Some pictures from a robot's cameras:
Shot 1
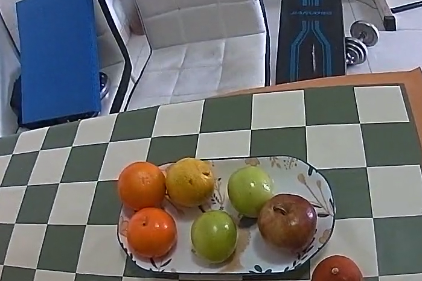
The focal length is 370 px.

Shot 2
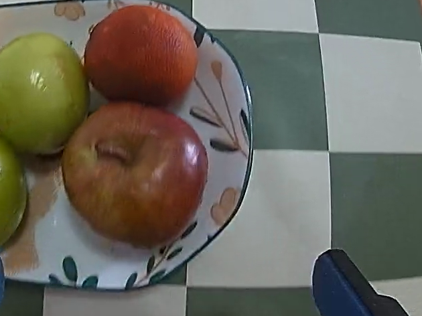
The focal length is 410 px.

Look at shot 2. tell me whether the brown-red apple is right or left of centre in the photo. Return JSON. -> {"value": "left"}
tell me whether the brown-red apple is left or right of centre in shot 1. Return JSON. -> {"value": "right"}
